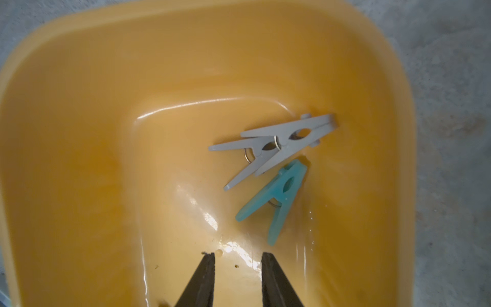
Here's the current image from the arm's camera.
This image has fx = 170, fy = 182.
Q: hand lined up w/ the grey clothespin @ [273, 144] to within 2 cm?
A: No.
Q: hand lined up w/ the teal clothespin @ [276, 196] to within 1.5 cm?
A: No.
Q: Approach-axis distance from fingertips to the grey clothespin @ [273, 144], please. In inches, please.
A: The axial distance from the jaws to the grey clothespin @ [273, 144] is 1.7 in.
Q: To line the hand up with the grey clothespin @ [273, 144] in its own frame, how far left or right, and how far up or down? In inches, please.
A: The sideways and vertical offset from the gripper's axis to the grey clothespin @ [273, 144] is 0.9 in to the right and 1.8 in up.
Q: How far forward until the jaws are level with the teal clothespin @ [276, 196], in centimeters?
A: The gripper's remaining advance to be level with the teal clothespin @ [276, 196] is 3.3 cm.
